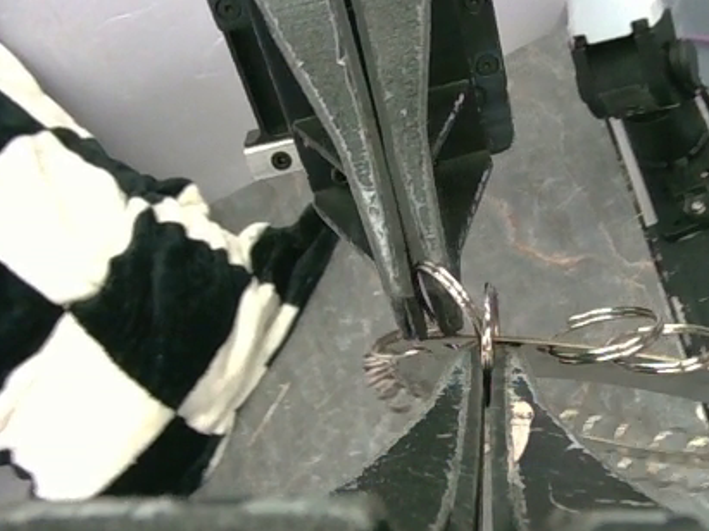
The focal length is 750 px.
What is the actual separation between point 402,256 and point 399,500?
78 mm

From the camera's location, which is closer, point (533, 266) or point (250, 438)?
point (533, 266)

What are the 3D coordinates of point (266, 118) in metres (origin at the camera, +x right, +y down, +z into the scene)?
(-0.024, -0.042, 0.223)

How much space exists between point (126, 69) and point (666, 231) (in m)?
0.669

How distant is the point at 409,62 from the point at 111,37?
0.839 m

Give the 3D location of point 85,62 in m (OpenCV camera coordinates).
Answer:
(-0.307, -0.237, 0.945)

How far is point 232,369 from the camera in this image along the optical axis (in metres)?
0.737

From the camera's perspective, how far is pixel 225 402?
0.741 meters

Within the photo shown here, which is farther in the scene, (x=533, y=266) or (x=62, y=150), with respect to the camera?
(x=62, y=150)

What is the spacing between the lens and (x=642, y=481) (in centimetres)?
47.8

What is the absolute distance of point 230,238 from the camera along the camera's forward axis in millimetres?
802

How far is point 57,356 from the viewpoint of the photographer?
0.705m

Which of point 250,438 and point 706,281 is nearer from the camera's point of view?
point 706,281

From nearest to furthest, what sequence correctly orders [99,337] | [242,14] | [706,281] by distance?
[242,14] < [706,281] < [99,337]

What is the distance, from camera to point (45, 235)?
2.386 feet

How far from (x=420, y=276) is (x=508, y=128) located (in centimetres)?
8.2

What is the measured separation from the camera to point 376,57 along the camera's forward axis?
160mm

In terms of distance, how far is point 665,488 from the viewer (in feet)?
1.529

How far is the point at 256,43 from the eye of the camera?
20.7 centimetres

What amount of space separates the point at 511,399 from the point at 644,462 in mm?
427

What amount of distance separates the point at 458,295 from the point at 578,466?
0.065 metres

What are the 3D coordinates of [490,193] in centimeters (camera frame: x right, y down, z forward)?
(13.7, -7.1, 73.4)

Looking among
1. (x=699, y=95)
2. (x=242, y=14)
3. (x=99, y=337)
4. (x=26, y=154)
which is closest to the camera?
(x=242, y=14)
